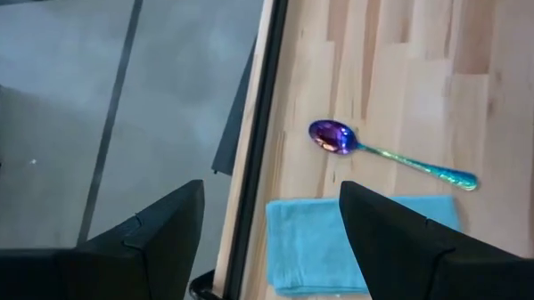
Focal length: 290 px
Operator: Should the gripper head right in the camera's view if it wants to get sideways closer to the handle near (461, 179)?
Robot: Yes
Operator: Swiping the handle away from the gripper: left or right, from the camera's view?
Robot: Right
